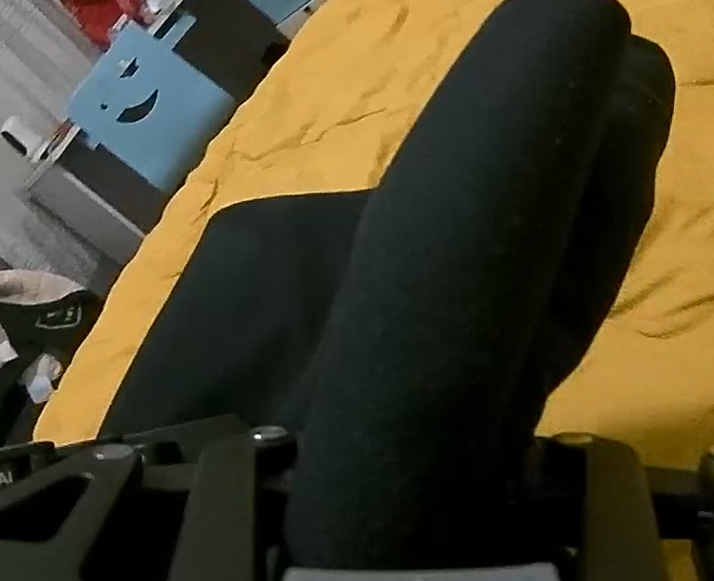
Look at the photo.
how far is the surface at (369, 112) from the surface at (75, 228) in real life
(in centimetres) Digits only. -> 218
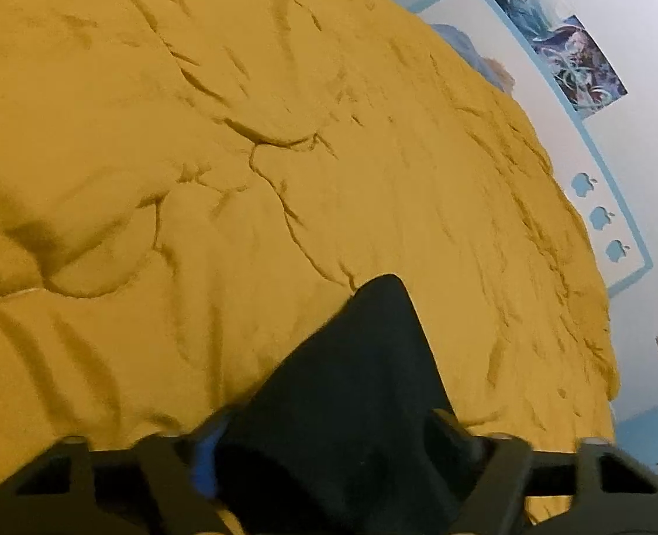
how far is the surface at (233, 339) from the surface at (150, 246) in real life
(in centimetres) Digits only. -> 5
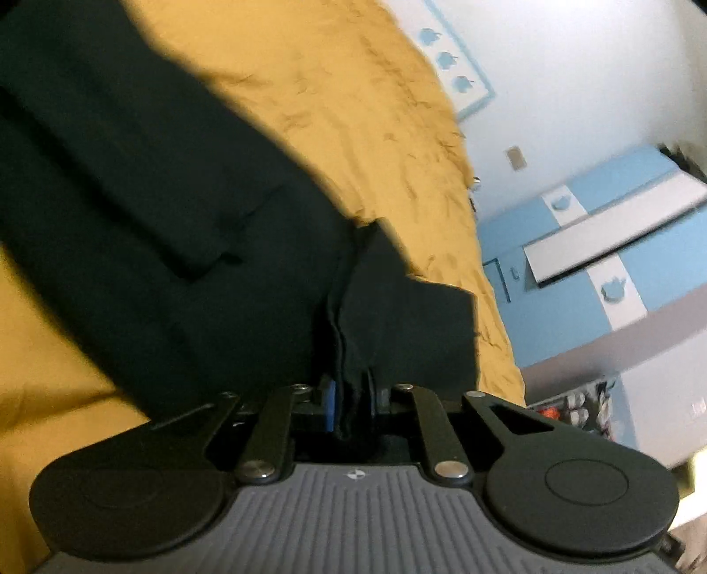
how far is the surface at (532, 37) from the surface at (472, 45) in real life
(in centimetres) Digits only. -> 41
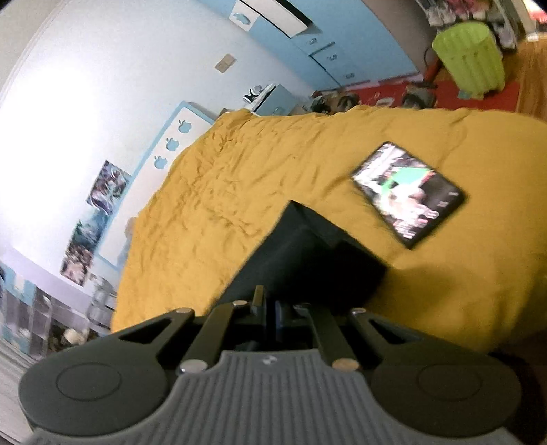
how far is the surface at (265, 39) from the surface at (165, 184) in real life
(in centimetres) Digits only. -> 146
